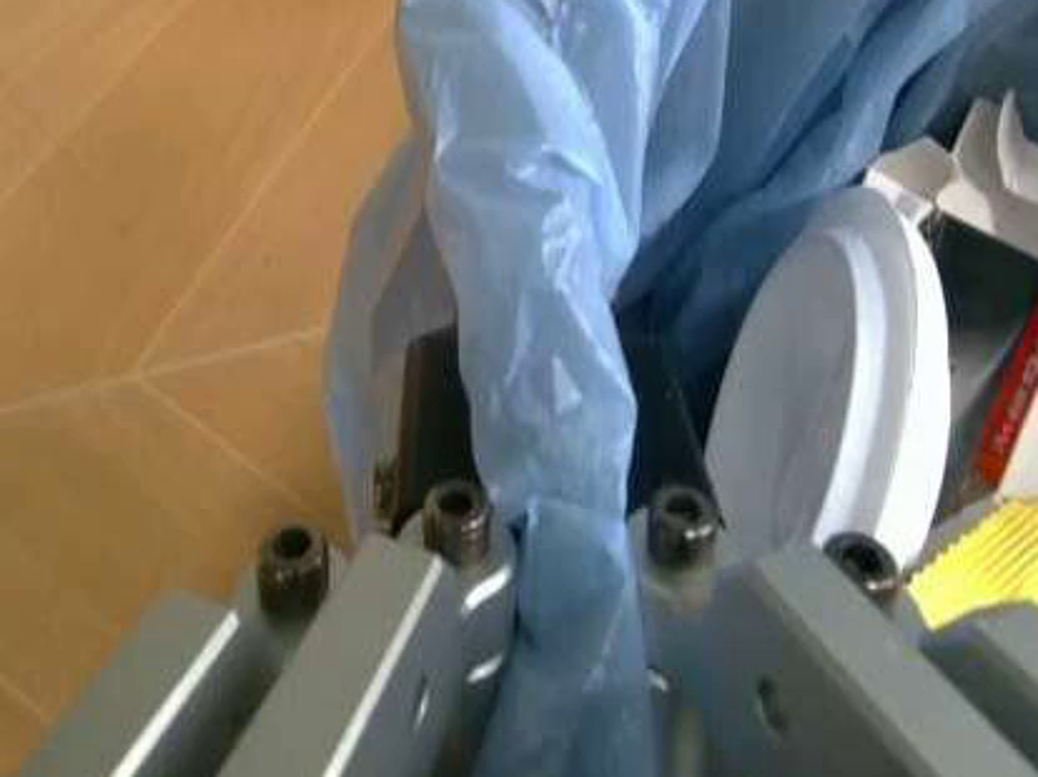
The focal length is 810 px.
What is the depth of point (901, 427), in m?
0.135
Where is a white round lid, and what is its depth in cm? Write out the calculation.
Position in the image: (831, 419)
Edges: (727, 367), (947, 382)
Size in pixels = sqrt((947 - 727)**2 + (382 - 367)**2) = 221 px
Physical size ~ 4.3 cm
Distance = focal length * physical size / size in pixels = 810 * 4.3 / 221 = 15.8 cm
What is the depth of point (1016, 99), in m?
0.179
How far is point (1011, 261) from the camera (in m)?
0.171
